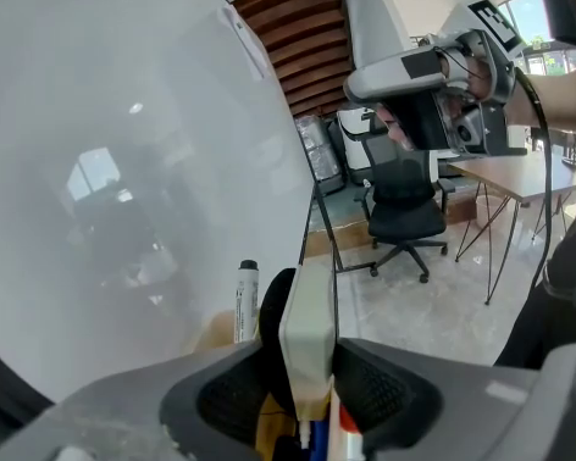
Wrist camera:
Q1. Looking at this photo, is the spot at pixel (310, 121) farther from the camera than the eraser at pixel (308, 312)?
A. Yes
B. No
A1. A.

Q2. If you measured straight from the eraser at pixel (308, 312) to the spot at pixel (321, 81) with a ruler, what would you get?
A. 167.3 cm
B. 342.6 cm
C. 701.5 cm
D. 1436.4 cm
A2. B.

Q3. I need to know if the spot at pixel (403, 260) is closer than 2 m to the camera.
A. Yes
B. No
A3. A.

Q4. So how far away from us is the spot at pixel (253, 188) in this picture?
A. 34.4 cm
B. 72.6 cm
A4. A.

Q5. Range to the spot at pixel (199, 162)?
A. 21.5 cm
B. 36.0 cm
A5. A.

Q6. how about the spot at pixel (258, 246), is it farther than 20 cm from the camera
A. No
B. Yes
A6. B.

